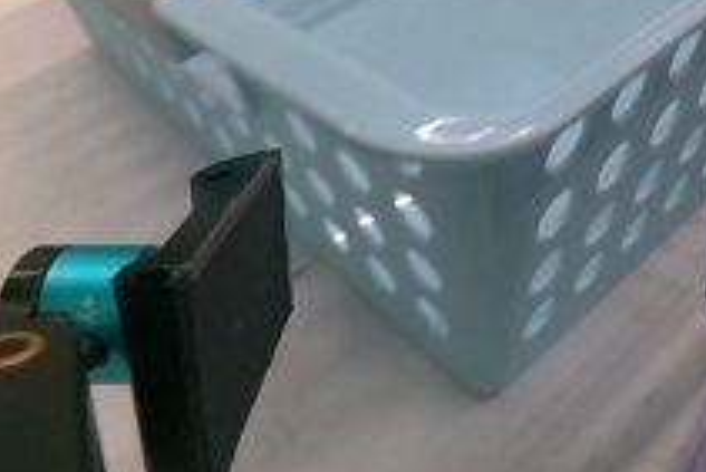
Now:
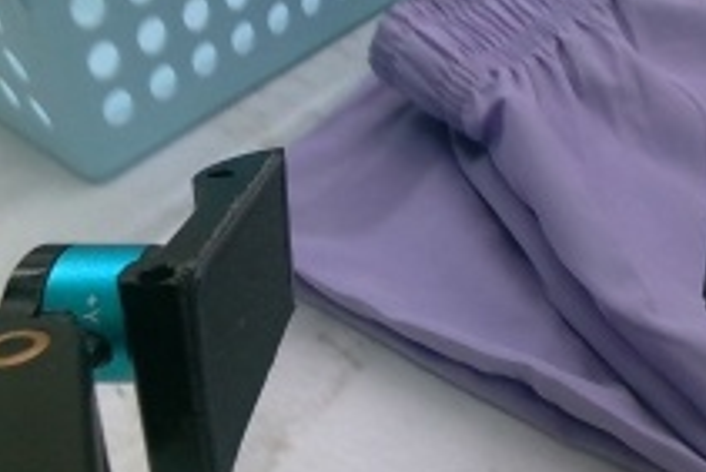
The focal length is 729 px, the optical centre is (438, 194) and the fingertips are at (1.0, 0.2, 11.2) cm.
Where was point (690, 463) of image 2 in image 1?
out of view
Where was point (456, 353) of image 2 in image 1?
out of view
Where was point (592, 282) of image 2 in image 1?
out of view
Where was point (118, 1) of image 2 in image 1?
[585, 197]
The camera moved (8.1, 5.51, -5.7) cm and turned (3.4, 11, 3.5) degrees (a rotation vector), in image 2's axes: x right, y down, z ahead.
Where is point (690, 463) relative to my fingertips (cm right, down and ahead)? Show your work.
Match in image 1: out of view, so can't triangulate
Depth ≈ 14.4 cm
Right of the camera = (x - centre x) * depth / focal length = (690 - 438) * 14.4 / 729 = 5.0 cm
Down from the camera = (y - centre y) * depth / focal length = (463 - 194) * 14.4 / 729 = 5.3 cm
From the fingertips = (right, down, depth) - fingertips = (5.0, 5.3, 14.4) - (1.0, 0.2, 11.2) = (4.0, 5.1, 3.2) cm
Is that point where the fingertips would close? no
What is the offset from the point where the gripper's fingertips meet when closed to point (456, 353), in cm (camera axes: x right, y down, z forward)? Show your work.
Match in image 1: out of view, so can't triangulate
Depth ≈ 16.2 cm
Right of the camera = (x - centre x) * depth / focal length = (456 - 438) * 16.2 / 729 = 0.4 cm
Down from the camera = (y - centre y) * depth / focal length = (353 - 194) * 16.2 / 729 = 3.5 cm
From the fingertips = (right, down, depth) - fingertips = (0.4, 3.5, 16.2) - (1.0, 0.2, 11.2) = (-0.6, 3.3, 5.0) cm
Is that point where the fingertips would close? no
